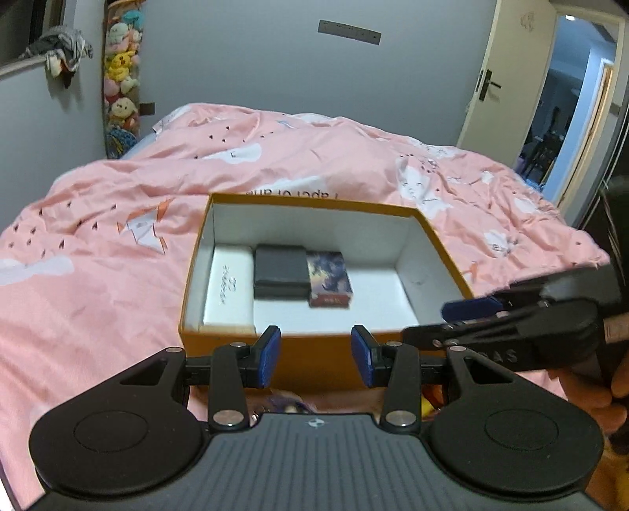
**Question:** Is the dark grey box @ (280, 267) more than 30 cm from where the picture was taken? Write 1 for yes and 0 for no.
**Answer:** 1

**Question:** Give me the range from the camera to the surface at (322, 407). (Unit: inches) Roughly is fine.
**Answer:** 11 in, roughly.

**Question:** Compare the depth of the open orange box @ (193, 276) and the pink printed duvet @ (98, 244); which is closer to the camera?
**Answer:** The open orange box is closest.

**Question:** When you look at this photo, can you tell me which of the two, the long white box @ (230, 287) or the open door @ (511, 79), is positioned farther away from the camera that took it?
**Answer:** The open door sits farther back.

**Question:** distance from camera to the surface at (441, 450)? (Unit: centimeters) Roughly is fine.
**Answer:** 5 cm from the camera.

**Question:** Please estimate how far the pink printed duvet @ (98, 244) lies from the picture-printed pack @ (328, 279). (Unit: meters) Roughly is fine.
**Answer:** Roughly 0.34 m.

